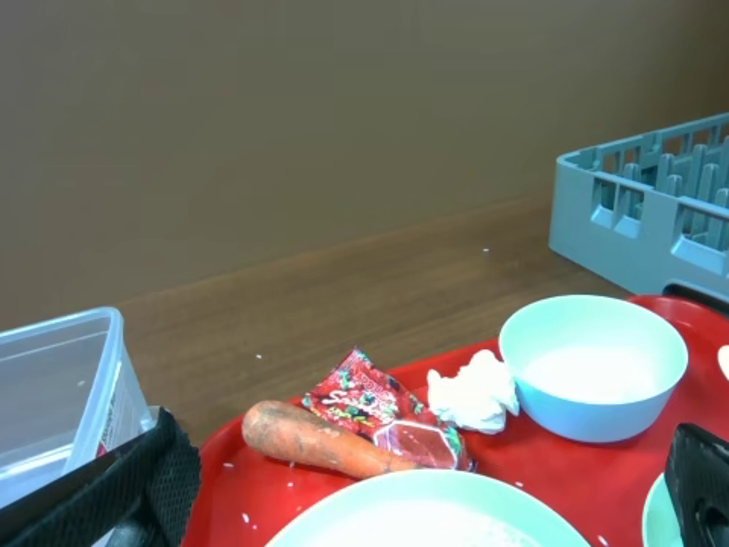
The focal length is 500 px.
1. How far is the red snack wrapper at (359, 400) in front of your fingers, counting only the direction they point?
19.9 centimetres
2. Which way, and how far, should the hand shift sideways to be centered on the red snack wrapper at (359, 400)?
Left 5.0 centimetres
3. Operator question: is the pale blue bowl at (599, 324) to the gripper's left in this view? Write 1 for yes and 0 for no.
0
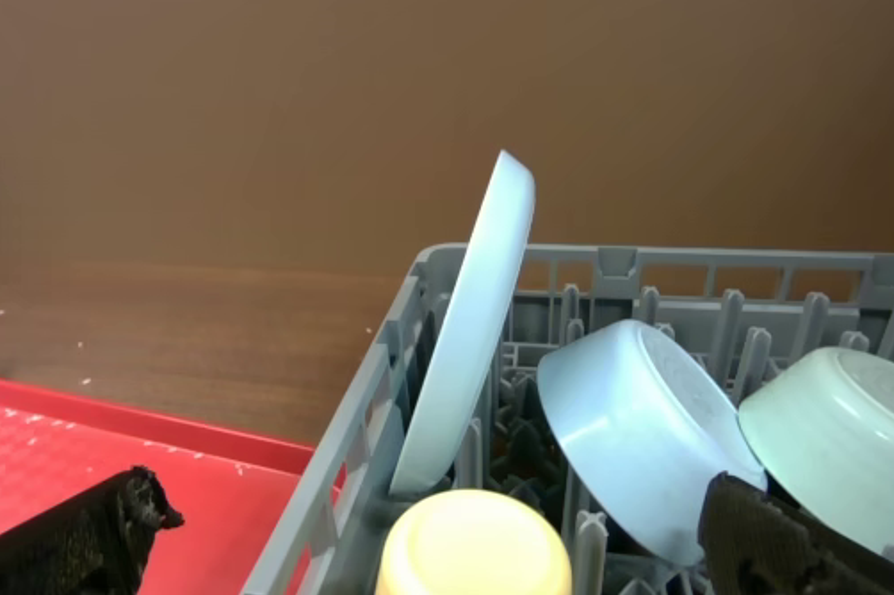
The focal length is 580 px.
4. How far is the grey rack at (747, 335) in front of your fingers, counting only the direction they point?
26.9 centimetres
5. Which way, and how far, should the hand shift sideways to be centered on the grey rack at (747, 335)?
Right 21.3 centimetres
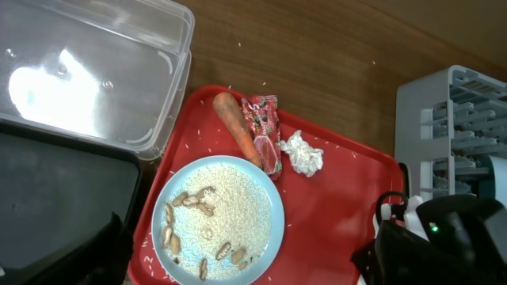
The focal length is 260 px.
6. How far is the pale blue plate at (254, 270) in front of your fingers, counting only the direction they point?
17.8 centimetres
7. Which way, and how far, should the hand shift sideways to be centered on the red snack wrapper at (259, 105)?
Right 0.8 centimetres
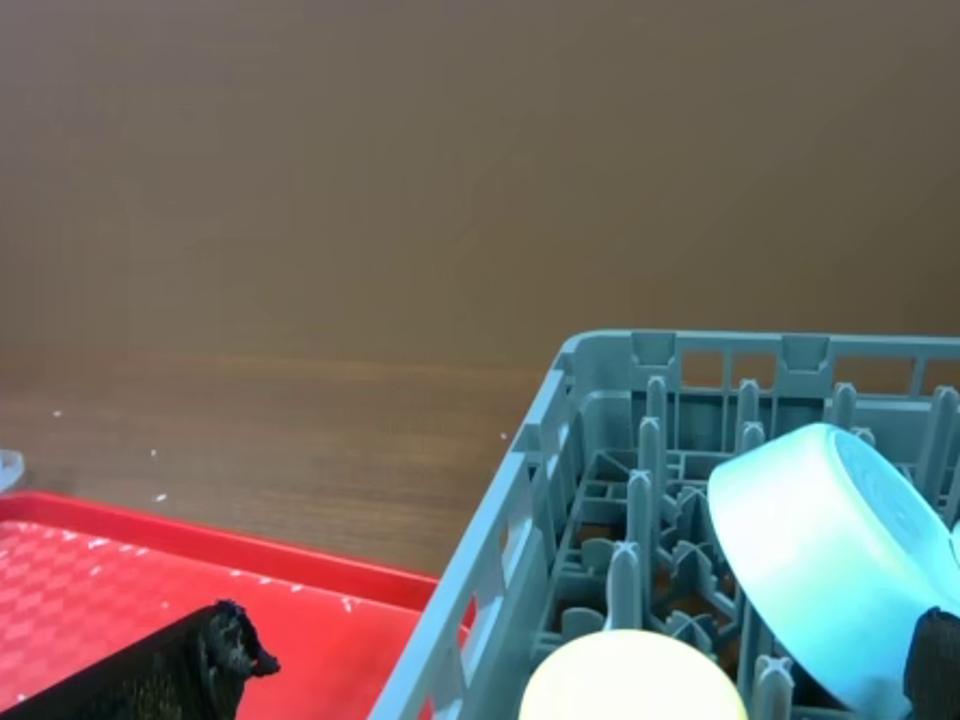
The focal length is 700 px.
8. How far is the grey rack at (589, 554) in front of your fingers, counting only the direction they point?
23.1 centimetres
9. Which way, and how far, should the hand shift sideways to be centered on the grey rack at (589, 554)?
Right 0.6 centimetres
